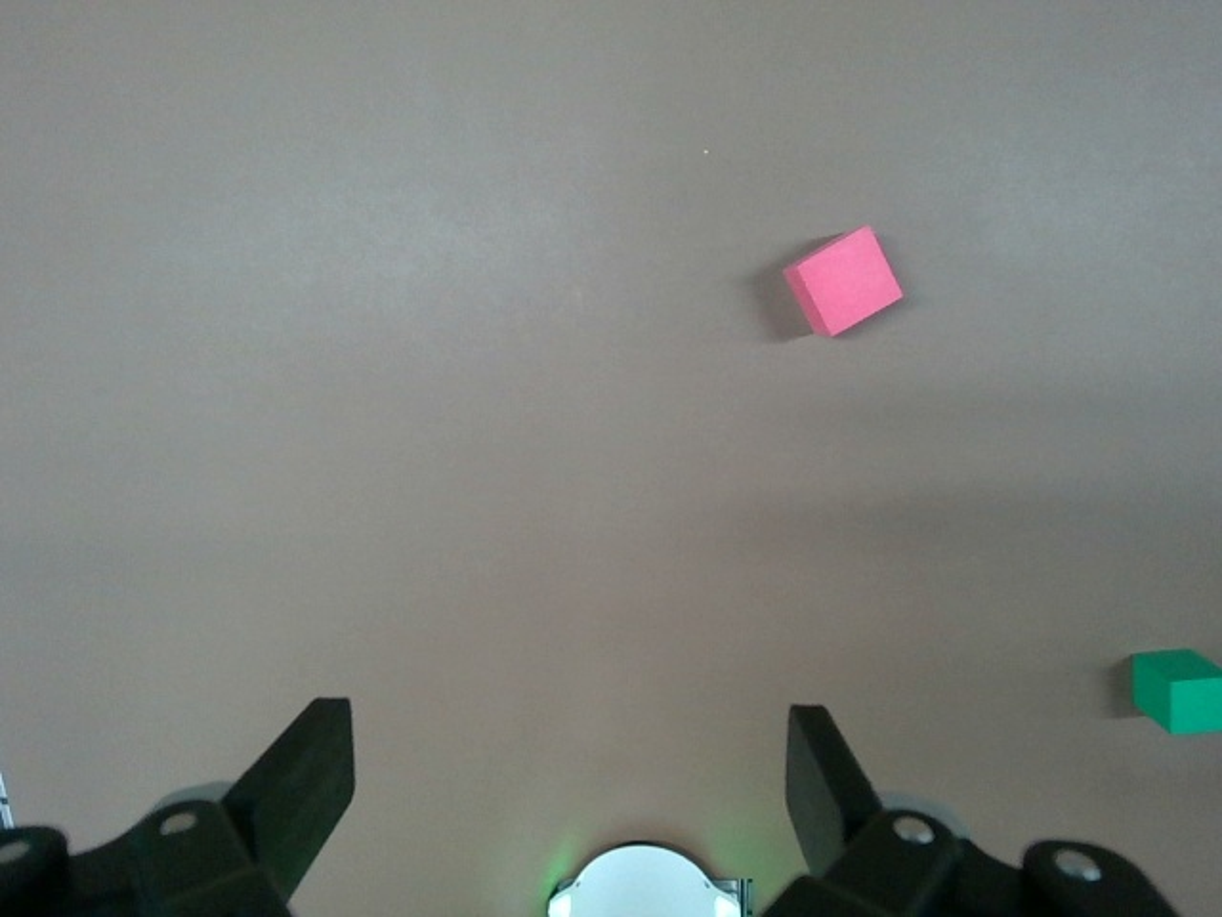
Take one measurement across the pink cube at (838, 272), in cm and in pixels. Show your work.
Real size ≈ 6.0 cm
Edge pixels: (825, 245), (862, 319)
Size in pixels = √((862 − 825)² + (319 − 245)²) = 83 px
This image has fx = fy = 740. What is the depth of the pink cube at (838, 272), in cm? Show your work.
Distance from the camera = focal length × real size / size in pixels = 740 × 6.0 / 83 = 53.5 cm
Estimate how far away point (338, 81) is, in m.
0.587
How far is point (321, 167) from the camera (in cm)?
60.2
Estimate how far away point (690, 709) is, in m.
0.688
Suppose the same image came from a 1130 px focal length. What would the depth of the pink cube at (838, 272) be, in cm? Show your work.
Distance from the camera = focal length × real size / size in pixels = 1130 × 6.0 / 83 = 81.7 cm
